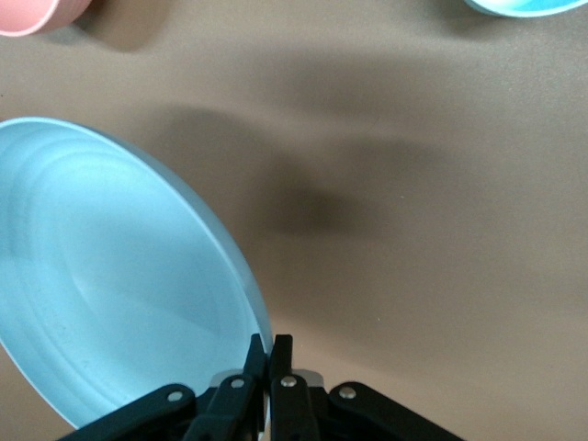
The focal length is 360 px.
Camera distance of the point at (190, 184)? 31.8 cm
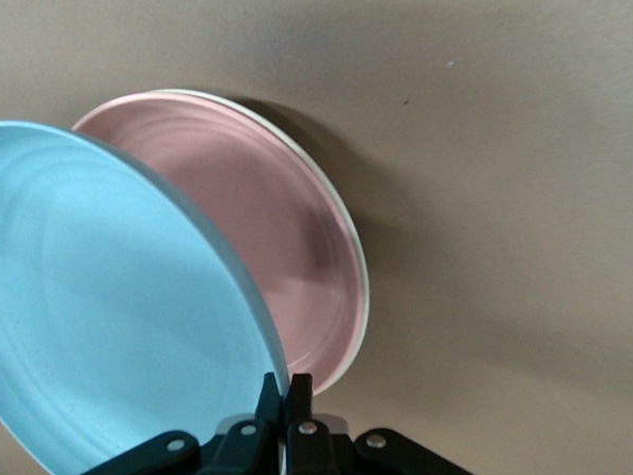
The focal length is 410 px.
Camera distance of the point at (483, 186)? 18.8 cm
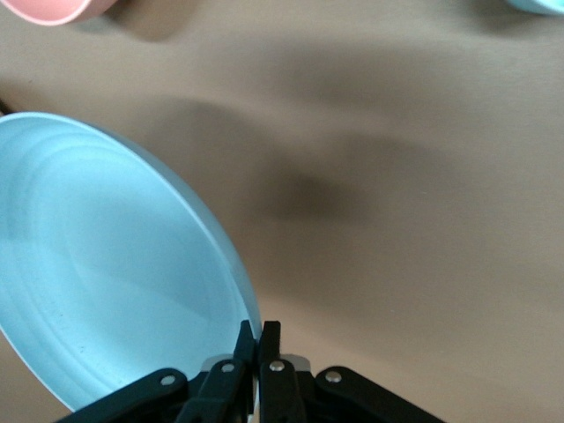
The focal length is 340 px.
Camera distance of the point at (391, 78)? 23.5 cm
